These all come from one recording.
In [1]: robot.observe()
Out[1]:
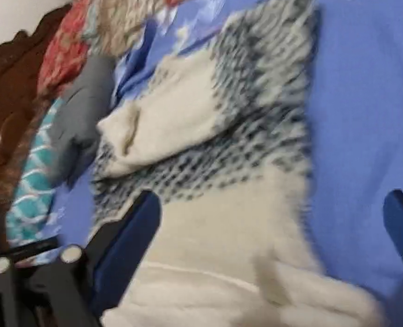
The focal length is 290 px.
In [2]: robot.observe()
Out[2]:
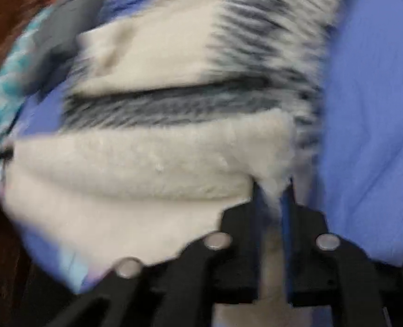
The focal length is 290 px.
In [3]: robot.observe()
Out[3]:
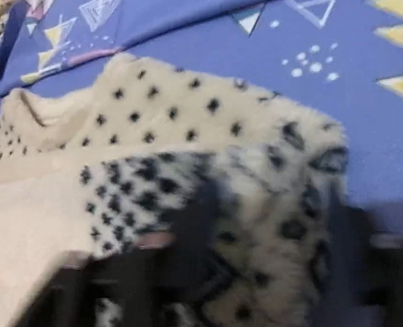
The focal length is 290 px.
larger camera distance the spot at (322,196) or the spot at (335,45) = The spot at (335,45)
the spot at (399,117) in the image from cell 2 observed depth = 162 mm
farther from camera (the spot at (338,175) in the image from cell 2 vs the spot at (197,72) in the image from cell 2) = The spot at (197,72) in the image from cell 2
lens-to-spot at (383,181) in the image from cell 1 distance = 170 mm
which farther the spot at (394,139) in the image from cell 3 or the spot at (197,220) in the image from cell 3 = The spot at (394,139) in the image from cell 3
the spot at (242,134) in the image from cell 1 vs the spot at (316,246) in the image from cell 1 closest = The spot at (316,246) in the image from cell 1
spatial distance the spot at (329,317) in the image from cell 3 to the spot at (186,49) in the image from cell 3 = 214 mm
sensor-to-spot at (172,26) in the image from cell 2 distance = 334 mm
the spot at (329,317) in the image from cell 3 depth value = 106 mm
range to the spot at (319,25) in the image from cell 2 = 208 mm
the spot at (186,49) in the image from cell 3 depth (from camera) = 226 mm
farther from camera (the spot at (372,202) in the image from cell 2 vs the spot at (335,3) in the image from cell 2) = The spot at (335,3) in the image from cell 2
